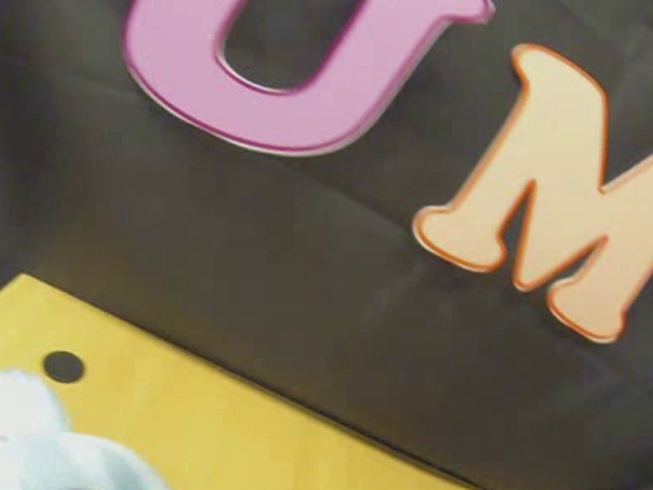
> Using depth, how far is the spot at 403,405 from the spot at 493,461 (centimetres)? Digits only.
19.3
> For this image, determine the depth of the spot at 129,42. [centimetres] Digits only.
48.0
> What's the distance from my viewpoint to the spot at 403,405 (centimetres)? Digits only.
67.5
